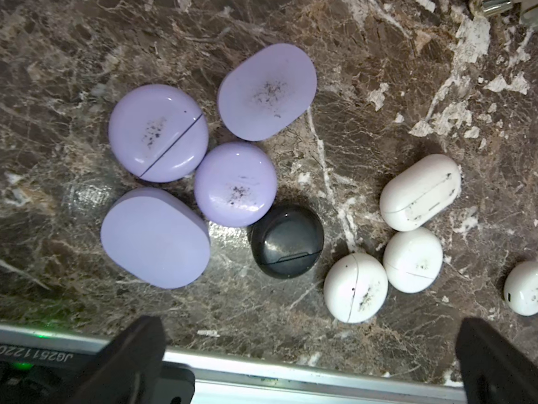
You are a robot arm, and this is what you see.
Tell me whether the loose black case seen at (287, 241) is left or right of the end effector. Reply in plain English.
My answer: left.
Would you say the lone white case seen at (528, 288) is left or right of the gripper? Reply in plain English.
The answer is right.
Estimate the camera's range to the loose black case seen at (287, 241). [cm] Reply in plain English.
Depth: 20.0 cm.
